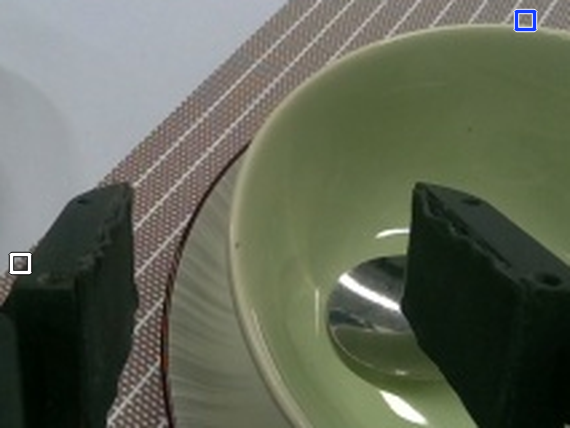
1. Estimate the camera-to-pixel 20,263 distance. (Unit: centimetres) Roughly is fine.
19
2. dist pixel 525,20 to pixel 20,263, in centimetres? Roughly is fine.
23
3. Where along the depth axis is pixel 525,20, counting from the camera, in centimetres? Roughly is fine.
27
